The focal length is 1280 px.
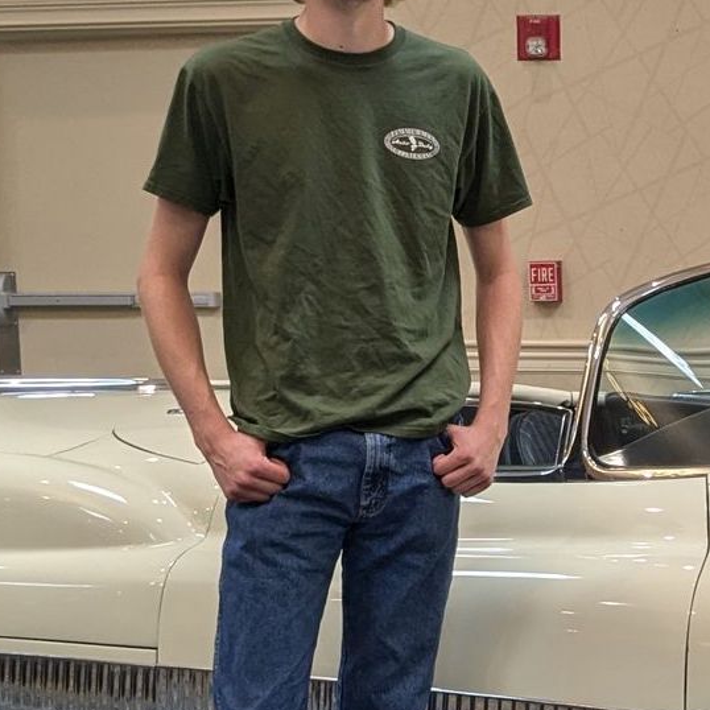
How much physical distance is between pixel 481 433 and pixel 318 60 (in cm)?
50

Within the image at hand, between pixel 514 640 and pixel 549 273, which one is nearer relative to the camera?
pixel 514 640

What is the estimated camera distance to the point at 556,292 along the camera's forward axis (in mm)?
4566

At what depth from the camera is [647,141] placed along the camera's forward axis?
4452 millimetres

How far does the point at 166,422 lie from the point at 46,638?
22.5 inches

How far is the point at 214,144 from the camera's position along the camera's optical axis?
156 cm

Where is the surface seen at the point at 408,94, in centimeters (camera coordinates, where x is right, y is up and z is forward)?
(6, 32, 155)

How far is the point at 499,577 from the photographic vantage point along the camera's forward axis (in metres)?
1.84

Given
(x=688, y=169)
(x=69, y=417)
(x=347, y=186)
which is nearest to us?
(x=347, y=186)

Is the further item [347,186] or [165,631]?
[165,631]

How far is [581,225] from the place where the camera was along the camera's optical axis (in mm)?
4547

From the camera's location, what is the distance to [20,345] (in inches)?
198

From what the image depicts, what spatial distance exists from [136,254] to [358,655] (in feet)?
11.4

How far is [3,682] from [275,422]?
2.87 feet

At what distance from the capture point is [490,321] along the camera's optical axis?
67.1 inches

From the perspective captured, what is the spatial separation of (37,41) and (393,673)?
3.86 m

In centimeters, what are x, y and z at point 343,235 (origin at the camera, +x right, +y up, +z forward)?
(-1, 14, 153)

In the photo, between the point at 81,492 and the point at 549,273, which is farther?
the point at 549,273

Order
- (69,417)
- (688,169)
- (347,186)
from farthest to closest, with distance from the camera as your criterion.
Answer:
(688,169) > (69,417) > (347,186)

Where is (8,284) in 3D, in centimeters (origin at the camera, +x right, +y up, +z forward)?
(-132, 27, 497)

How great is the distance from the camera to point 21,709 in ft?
6.94

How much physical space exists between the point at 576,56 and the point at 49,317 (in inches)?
87.5

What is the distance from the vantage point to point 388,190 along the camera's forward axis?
156 cm
